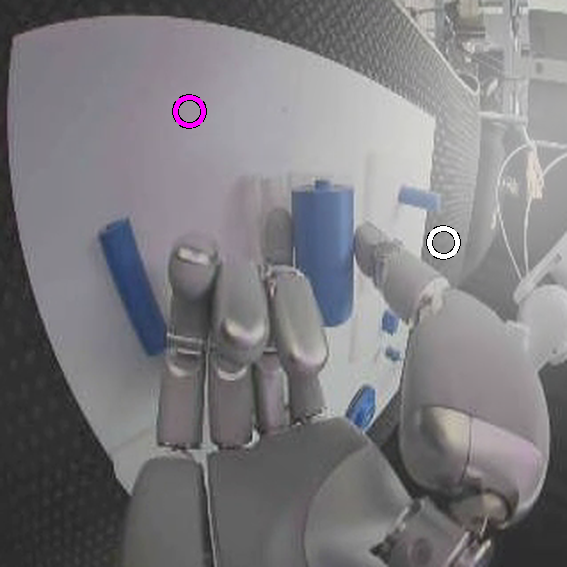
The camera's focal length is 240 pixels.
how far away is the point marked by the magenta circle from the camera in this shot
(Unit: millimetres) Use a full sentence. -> The image puts the point marked by the magenta circle at a depth of 99 mm.
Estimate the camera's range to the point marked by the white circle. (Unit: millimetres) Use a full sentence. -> The camera sees the point marked by the white circle at a depth of 374 mm.
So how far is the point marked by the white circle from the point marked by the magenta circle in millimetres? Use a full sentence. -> Taking depth into account, the point marked by the white circle and the point marked by the magenta circle are 439 mm apart.
